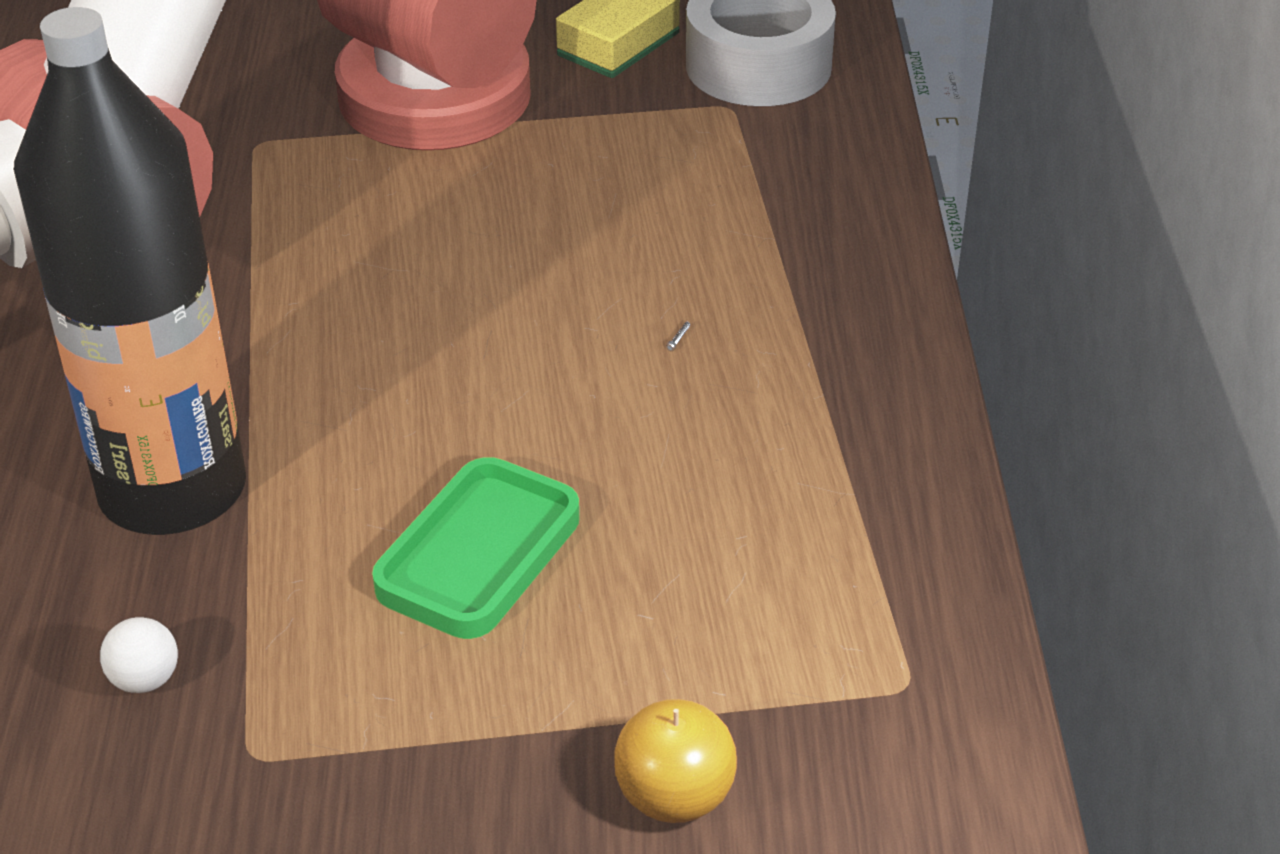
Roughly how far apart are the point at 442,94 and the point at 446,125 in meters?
0.03

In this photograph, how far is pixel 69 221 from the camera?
101.5cm

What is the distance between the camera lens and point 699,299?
4.345ft

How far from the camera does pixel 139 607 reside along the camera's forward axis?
1120 millimetres

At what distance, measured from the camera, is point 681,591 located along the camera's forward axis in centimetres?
112.8

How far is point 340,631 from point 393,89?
0.49 meters

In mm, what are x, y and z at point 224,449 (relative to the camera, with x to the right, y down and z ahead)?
(-238, 13, 1153)

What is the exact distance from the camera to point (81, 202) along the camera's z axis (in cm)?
100.7

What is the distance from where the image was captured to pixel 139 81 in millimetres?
1207

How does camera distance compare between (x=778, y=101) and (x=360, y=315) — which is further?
(x=778, y=101)

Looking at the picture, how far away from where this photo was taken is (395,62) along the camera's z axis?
1.44m

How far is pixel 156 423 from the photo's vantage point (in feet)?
3.63

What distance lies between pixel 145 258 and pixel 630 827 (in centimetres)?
38.2

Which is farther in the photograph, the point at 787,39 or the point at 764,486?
the point at 787,39

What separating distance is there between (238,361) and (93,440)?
168mm

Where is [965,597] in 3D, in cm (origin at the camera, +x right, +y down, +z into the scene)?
(18.2, 9.5, 112.5)
